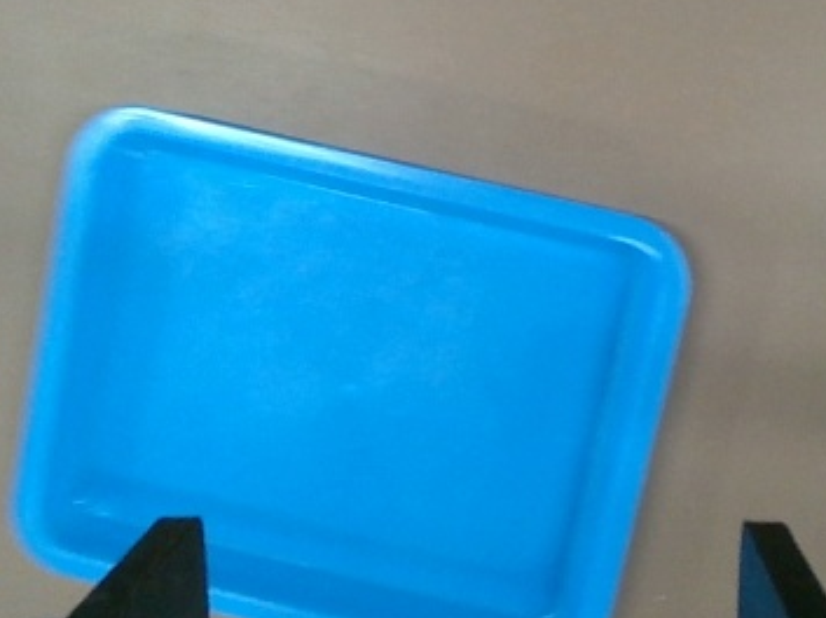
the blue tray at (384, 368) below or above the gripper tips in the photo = above
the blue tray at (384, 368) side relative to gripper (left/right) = left
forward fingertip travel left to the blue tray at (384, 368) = 34.3 centimetres
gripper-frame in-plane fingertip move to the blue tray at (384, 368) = left by 7.1 centimetres, down by 4.7 centimetres
